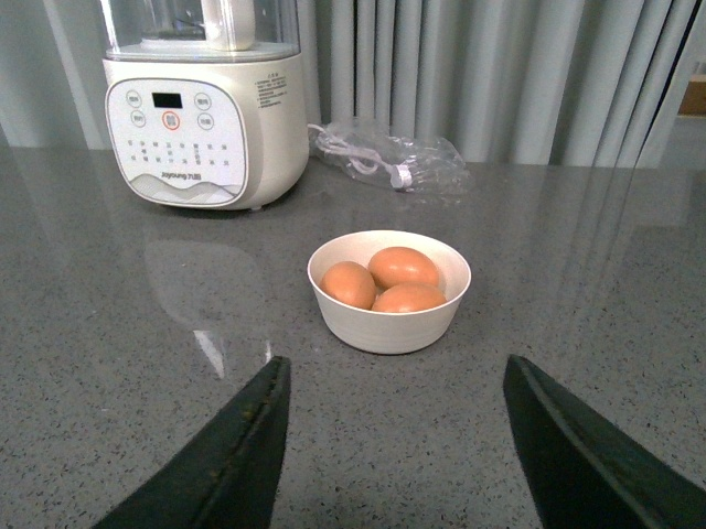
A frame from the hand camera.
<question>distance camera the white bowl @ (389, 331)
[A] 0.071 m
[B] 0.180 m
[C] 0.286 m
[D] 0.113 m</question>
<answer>C</answer>
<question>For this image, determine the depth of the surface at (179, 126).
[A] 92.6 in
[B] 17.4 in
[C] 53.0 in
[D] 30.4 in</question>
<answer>B</answer>
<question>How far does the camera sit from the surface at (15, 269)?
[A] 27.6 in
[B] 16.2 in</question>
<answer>B</answer>
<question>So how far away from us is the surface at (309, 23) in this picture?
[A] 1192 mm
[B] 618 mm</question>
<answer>B</answer>
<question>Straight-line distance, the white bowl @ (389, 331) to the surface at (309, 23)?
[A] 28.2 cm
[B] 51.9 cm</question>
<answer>B</answer>
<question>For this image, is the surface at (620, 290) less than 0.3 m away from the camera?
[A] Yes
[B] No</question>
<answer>B</answer>
